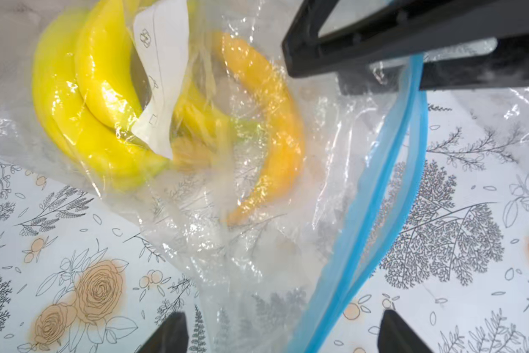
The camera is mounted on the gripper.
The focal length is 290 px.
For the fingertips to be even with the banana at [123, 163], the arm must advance 11.8cm.
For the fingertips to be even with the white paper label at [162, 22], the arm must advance 13.2cm.
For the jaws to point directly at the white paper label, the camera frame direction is up.
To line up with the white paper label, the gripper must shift left.
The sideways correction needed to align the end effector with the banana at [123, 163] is 11.0cm left.
